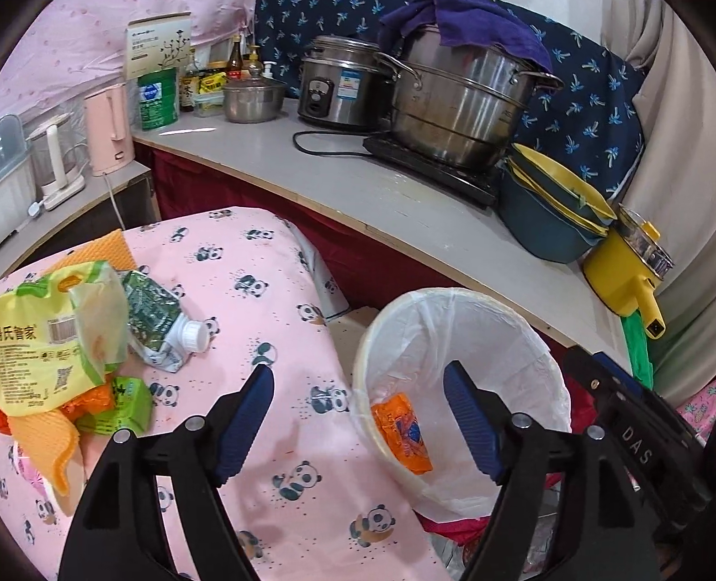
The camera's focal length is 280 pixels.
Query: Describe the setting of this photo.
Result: It looks like a home kitchen area, with cookware on a counter and a cloth-covered table in front of it.
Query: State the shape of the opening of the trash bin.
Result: The opening of the trash bin is round.
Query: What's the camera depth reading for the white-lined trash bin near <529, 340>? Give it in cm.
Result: 30.0 centimetres
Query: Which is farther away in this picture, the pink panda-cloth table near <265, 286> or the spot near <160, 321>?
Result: the pink panda-cloth table
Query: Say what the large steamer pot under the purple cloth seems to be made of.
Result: It seems to be made of shiny stainless steel.
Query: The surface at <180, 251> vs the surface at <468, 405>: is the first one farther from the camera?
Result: yes
